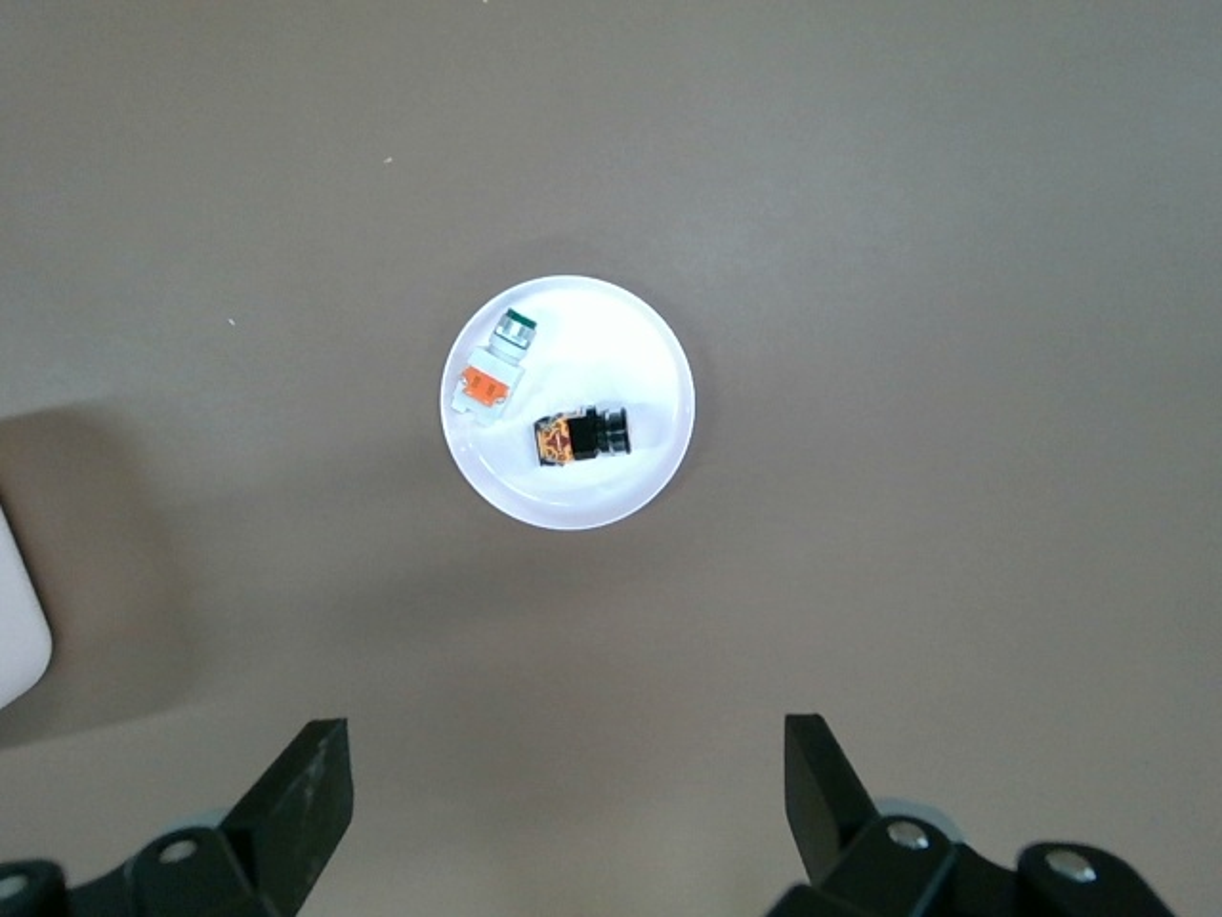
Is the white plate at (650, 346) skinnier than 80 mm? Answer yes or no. no
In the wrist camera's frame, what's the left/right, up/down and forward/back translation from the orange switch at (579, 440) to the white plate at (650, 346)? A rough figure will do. right 51 mm, up 68 mm, forward 7 mm
